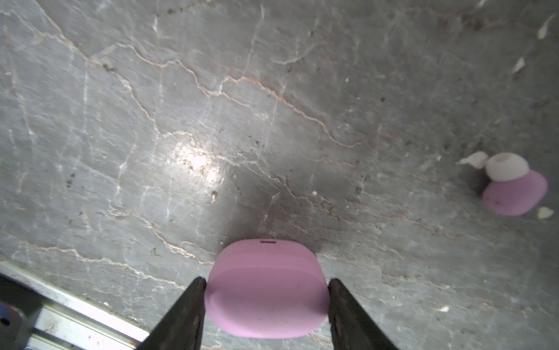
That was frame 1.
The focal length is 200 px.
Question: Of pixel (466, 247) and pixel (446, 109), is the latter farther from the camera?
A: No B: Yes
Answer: A

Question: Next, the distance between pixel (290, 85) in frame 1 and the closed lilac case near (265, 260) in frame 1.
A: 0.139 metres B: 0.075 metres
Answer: B

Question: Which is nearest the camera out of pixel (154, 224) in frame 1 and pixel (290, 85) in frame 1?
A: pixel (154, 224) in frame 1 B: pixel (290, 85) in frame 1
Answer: B

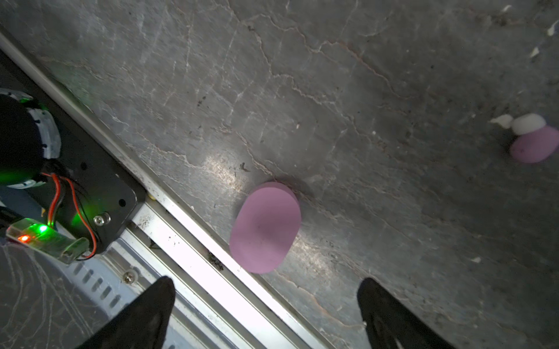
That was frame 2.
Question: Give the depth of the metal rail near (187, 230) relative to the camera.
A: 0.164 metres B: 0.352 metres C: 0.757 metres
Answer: A

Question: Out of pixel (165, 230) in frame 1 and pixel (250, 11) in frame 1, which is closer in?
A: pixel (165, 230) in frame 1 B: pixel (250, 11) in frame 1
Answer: B

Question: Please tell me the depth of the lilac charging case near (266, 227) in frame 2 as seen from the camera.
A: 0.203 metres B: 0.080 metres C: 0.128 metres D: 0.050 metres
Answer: C

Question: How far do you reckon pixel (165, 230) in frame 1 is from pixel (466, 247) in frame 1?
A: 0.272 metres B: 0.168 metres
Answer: B

